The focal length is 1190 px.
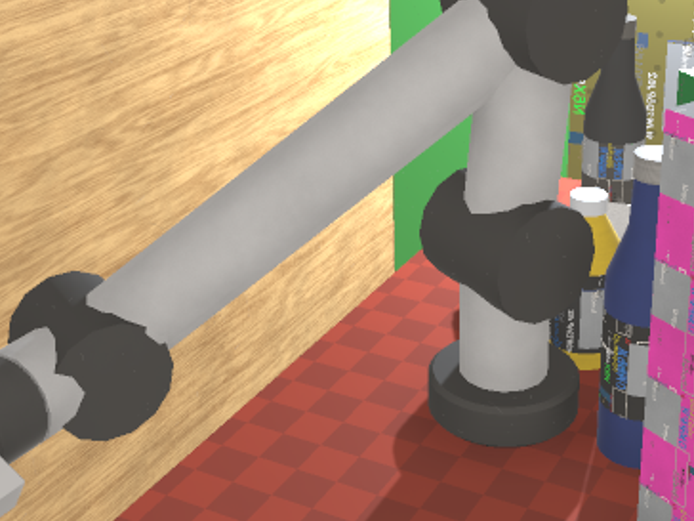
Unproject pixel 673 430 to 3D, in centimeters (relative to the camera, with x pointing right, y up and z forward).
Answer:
(20.4, -10.5, 74.8)

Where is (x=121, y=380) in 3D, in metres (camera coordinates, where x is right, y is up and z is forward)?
(-0.155, -0.082, 0.841)

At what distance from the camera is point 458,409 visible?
89.0 cm

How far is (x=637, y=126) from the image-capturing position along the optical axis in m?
1.11

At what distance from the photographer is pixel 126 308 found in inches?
32.85

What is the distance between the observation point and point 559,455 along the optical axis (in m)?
0.88

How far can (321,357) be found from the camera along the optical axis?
1017mm

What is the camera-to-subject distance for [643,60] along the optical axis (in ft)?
4.84

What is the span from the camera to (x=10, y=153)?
909mm

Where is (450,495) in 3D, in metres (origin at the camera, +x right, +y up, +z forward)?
(0.073, -0.162, 0.846)

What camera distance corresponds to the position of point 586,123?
3.716ft

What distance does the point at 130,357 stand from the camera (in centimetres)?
83.8
